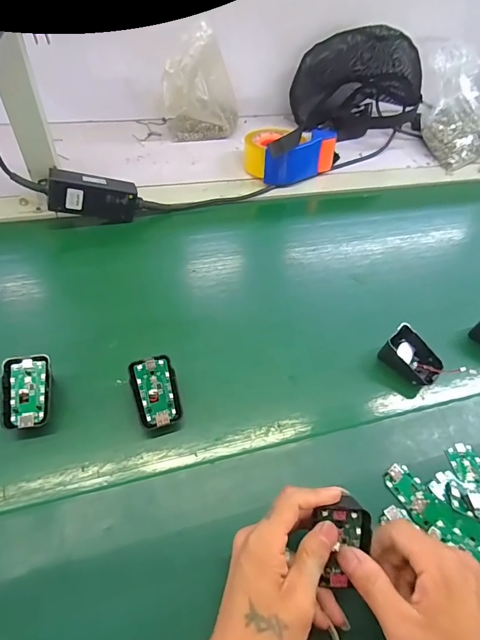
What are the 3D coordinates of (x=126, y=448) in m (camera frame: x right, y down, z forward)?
(-0.111, 0.126, 0.378)

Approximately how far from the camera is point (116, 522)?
0.33 meters

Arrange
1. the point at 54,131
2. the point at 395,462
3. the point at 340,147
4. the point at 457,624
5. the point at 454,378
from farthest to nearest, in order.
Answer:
the point at 340,147, the point at 54,131, the point at 454,378, the point at 395,462, the point at 457,624

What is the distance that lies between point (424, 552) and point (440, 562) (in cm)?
1.1

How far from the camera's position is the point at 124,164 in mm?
674

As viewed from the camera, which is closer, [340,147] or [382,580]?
[382,580]

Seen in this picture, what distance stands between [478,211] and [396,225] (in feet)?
1.10

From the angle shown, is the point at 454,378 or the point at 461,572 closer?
the point at 461,572

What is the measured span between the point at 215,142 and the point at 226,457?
598 millimetres

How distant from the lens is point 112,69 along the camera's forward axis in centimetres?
88.7

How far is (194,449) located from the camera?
0.38m

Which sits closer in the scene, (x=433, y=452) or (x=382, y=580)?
(x=382, y=580)

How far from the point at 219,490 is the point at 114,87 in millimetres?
934

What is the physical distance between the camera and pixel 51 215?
0.57m

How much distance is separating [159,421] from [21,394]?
137 millimetres

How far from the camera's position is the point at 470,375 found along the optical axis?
0.48 meters

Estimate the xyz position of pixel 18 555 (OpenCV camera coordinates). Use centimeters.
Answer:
(-19.0, 20.1, 33.1)

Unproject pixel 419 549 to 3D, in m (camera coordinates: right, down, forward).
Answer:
(0.124, 0.159, 0.268)

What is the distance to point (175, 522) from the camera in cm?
33.5

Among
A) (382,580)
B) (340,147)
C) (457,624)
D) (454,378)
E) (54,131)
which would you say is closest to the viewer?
(457,624)

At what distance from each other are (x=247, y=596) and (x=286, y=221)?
62.4cm

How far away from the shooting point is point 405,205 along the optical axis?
0.81 m

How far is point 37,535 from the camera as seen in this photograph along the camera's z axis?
0.33 m
